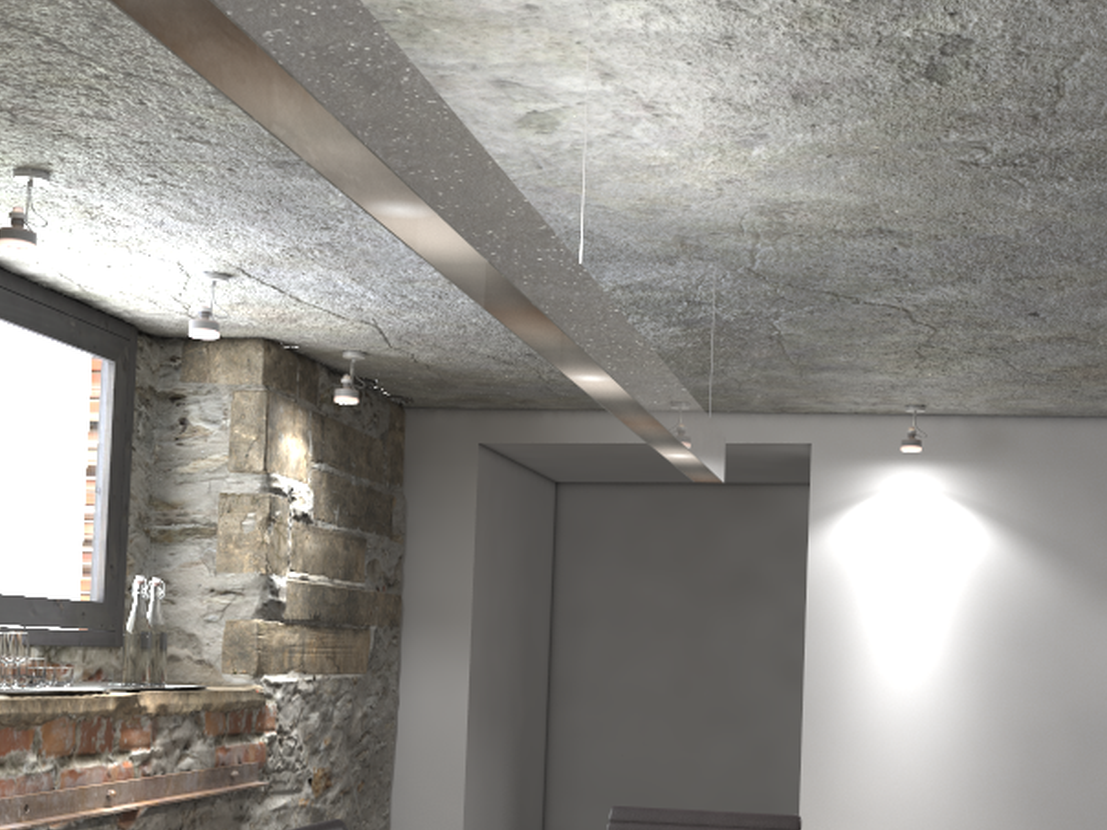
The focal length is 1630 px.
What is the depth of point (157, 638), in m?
4.412
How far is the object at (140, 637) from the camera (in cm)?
435.6
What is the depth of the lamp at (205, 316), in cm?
416.6
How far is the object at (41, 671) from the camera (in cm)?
395.5
